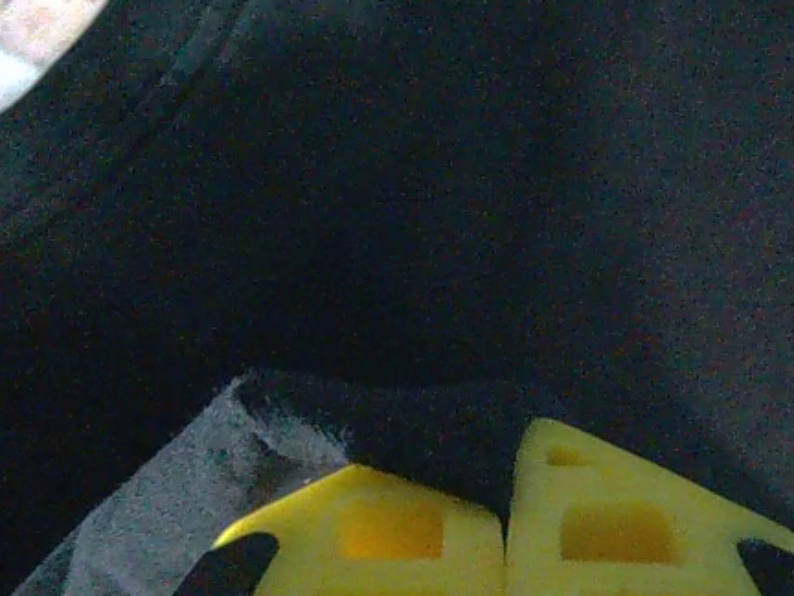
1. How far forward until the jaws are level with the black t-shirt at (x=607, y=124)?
13.3 cm more.
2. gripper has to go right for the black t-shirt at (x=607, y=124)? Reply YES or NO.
YES
